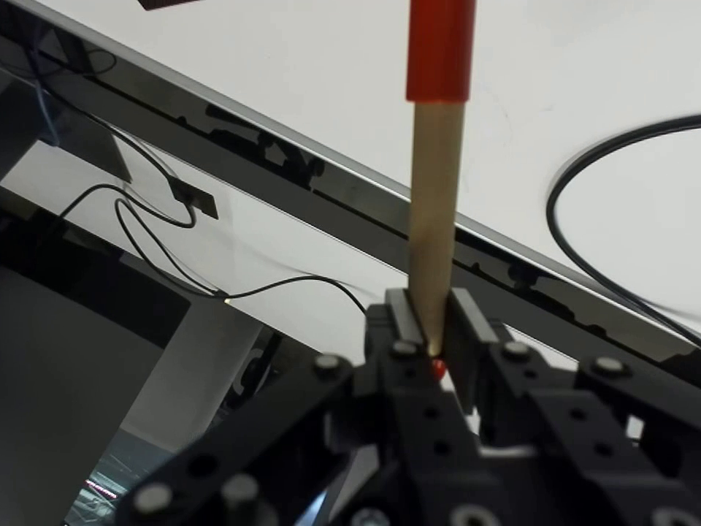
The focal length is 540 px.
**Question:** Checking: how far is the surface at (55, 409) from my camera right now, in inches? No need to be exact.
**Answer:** It's roughly 27in from the lens.

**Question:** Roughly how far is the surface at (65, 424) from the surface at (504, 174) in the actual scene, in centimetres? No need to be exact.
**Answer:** I get 61cm.

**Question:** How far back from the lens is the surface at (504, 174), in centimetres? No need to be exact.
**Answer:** 43cm or so.

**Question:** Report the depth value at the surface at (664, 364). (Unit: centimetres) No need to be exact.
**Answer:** 60cm, roughly.

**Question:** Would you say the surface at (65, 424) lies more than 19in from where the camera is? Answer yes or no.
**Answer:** yes

